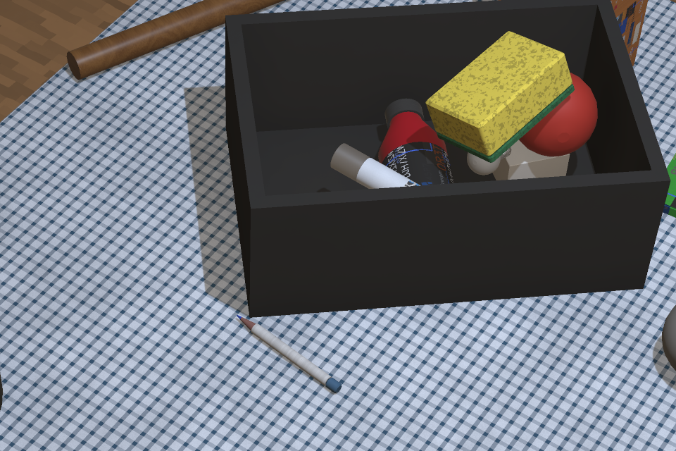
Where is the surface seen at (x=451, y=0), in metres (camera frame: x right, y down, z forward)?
(0.098, -0.196, 1.644)

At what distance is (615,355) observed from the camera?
4.560 ft

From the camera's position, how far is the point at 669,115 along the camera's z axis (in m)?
1.560

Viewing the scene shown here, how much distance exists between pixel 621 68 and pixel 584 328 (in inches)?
7.74

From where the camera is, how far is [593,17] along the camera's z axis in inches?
58.14

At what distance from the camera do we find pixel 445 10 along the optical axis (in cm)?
145.5

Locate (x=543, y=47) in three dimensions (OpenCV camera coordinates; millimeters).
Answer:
(152, -132, 1398)

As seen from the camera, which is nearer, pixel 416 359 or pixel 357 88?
pixel 416 359

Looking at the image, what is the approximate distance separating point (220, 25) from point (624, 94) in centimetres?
38.1

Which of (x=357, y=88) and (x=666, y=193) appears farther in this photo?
(x=357, y=88)

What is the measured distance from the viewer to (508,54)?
1.405 metres

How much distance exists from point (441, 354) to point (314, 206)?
6.16 inches

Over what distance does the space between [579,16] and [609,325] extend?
9.70 inches

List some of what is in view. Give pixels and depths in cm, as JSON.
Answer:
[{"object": "sponge", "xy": [500, 96], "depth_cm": 137.2}]

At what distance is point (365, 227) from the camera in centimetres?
134.0

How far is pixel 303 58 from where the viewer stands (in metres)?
1.470

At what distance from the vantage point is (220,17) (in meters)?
1.593
